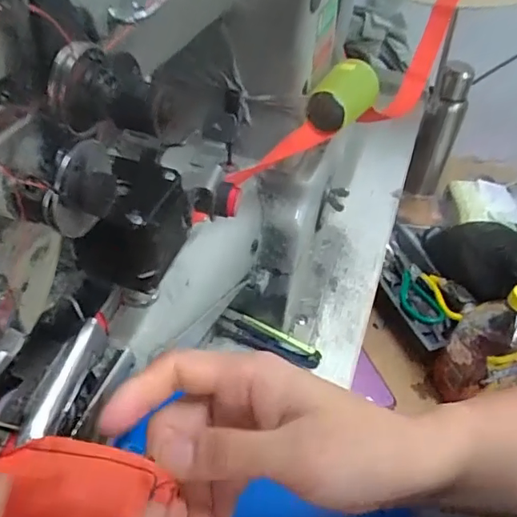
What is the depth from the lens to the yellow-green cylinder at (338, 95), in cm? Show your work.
Edges: (313, 126), (372, 67)
Physical span across the line of sight ~ 6.4 cm
Span in the image = sqrt((372 - 313)**2 + (126 - 67)**2) = 83 px
Focal length ~ 530 px
Depth = focal length * physical span / span in the image = 530 * 6.4 / 83 = 40.9 cm
